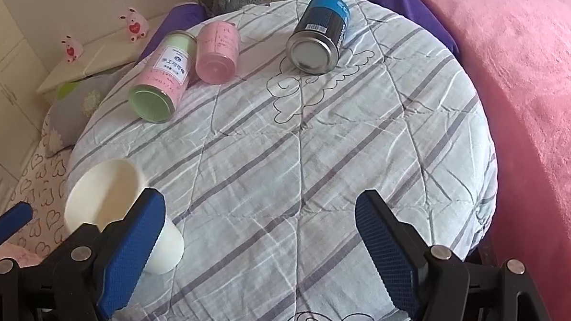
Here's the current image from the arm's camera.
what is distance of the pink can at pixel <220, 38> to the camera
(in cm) 38.3 cm or so.
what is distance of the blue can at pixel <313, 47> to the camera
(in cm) 32.9 cm or so.
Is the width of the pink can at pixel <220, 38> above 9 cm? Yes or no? no
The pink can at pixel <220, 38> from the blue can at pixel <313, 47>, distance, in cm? About 12.8 cm.
